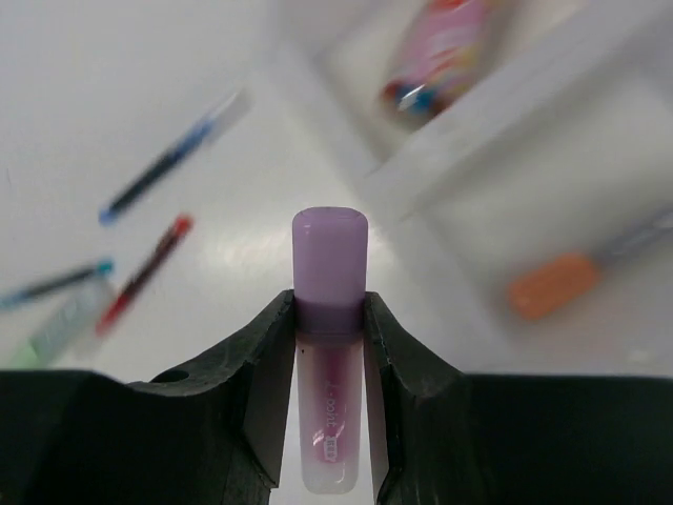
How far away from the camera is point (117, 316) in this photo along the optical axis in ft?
1.024

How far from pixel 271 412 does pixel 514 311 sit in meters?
0.184

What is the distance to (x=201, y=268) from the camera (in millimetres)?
296

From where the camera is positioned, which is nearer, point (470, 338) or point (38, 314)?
point (470, 338)

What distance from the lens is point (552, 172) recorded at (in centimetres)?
23.2

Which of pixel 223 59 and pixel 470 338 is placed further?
pixel 223 59

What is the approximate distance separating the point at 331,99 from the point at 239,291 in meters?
0.144

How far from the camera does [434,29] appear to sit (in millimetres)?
212

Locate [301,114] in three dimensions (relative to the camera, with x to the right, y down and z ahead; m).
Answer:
(-0.030, -0.091, 0.277)

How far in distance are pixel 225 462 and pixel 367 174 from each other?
0.573 ft

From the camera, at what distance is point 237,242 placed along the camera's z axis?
289mm

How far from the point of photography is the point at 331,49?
0.875ft

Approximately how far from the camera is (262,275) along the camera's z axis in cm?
28.5

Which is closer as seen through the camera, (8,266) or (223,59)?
(223,59)

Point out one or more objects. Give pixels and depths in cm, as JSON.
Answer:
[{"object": "orange stick", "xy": [552, 284], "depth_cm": 22.6}, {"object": "white tray", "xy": [472, 137], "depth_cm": 17.8}, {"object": "purple stick", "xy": [329, 247], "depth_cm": 12.3}, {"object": "pink cylinder", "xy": [442, 53], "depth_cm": 20.9}]

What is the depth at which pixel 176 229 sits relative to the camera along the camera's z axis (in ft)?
0.981

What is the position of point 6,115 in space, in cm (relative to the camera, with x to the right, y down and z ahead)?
(-27.7, -11.0, 33.4)

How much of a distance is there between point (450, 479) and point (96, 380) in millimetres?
34
